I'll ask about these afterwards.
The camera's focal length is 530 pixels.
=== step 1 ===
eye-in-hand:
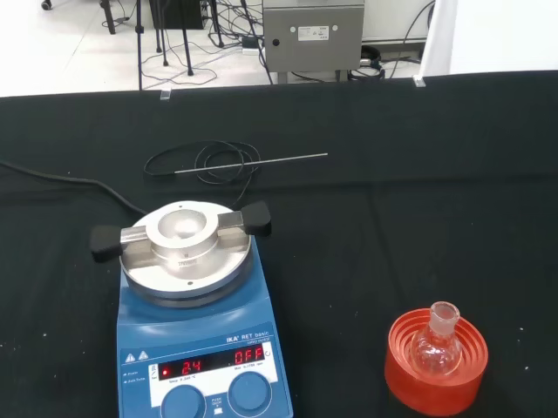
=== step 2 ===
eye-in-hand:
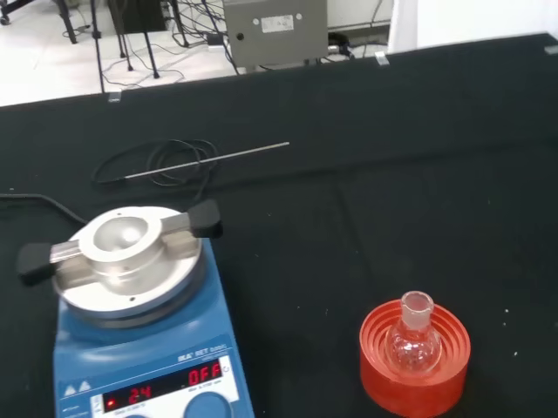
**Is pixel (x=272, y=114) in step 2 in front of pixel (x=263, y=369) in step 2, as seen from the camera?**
No.

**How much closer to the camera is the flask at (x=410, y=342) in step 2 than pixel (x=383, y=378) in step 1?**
9.5 cm.

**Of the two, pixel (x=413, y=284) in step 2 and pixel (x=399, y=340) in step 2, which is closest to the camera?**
Pixel (x=399, y=340) in step 2.

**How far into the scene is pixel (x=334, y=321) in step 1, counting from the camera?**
Approx. 61.2 cm.

